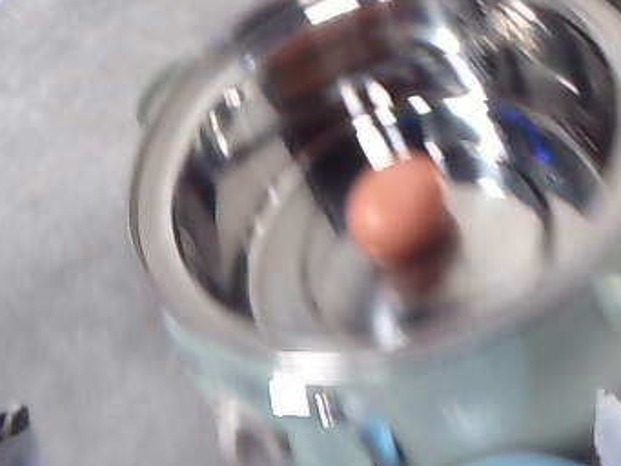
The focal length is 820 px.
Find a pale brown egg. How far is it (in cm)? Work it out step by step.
Pixel: (397, 217)
Edge pixels: (348, 232), (443, 195)
Size in the image = sqrt((443 - 348)^2 + (232 - 195)^2) = 102 px
Physical size: about 4.9 cm
Depth = focal length * physical size / size in the image = 820 * 4.9 / 102 = 39.4 cm
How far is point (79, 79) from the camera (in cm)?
68.8
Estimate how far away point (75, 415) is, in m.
0.491
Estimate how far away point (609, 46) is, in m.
0.331
